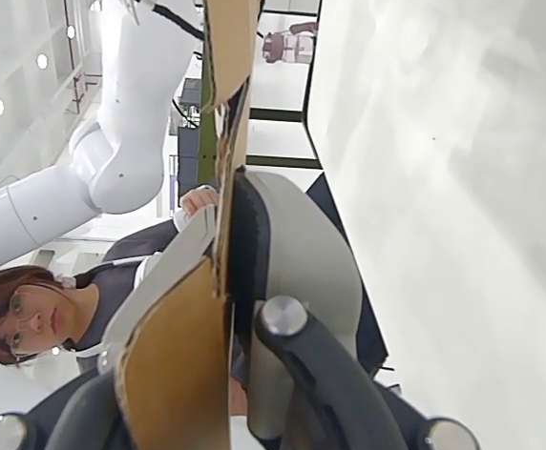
When you look at this picture and think about how far things are from the camera, which would you say is nearer, the point at (52, 313) or the point at (34, 76)?
the point at (52, 313)

For this image, determine the depth of the point at (390, 350).
0.386 metres

is the point at (408, 223) more distant from the lens than the point at (409, 446)
yes

Is distance camera to the point at (38, 396) smaller than 0.3 metres?
no

So how far away from us is the point at (153, 365) in this picture?
0.083 metres

Could you work out the distance between the point at (408, 223) and the point at (52, 313)?
0.727 metres

Distance from the point at (409, 446) to the point at (153, 365)?
0.045 metres

